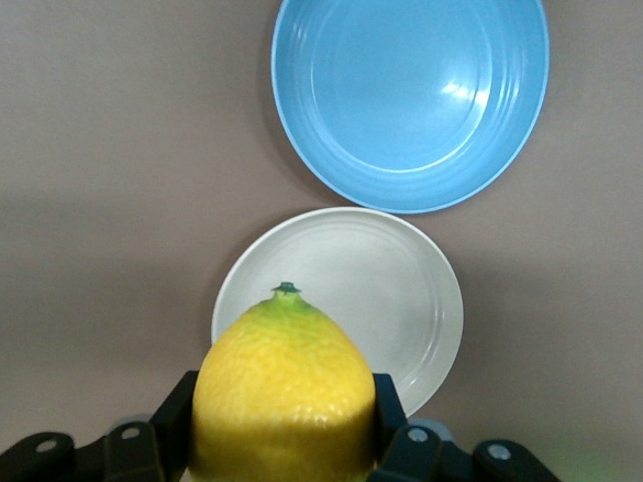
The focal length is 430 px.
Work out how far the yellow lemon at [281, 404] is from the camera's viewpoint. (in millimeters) 108 millimeters
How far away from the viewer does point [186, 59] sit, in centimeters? 29.3 centimeters
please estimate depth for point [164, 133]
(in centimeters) 30.1 centimeters
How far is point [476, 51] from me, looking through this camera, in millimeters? 311 millimeters
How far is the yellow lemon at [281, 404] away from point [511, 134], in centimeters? 28.4 centimeters
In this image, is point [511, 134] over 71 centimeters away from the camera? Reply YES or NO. NO
